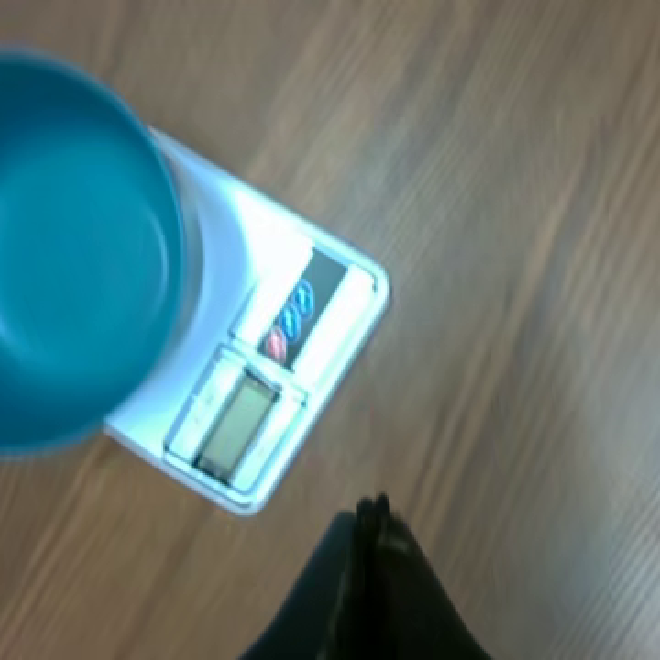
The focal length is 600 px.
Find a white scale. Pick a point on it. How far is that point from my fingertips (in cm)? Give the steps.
Where the fingertips would meet: at (370, 541), depth ≈ 9.5 cm
White scale: at (286, 294), depth ≈ 31.7 cm
Forward = object depth - fingertip depth = 31.7 - 9.5 = 22.2 cm
Right of the fingertips ≈ -4.6 cm
Down from the fingertips ≈ -5.3 cm
Total distance = sqrt(forward^2 + right^2 + down^2) = sqrt(22.2^2 + (-4.6)^2 + (-5.3)^2) = 23.3 cm
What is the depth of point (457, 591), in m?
0.333
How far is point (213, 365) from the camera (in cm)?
32.1
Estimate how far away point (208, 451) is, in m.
0.326
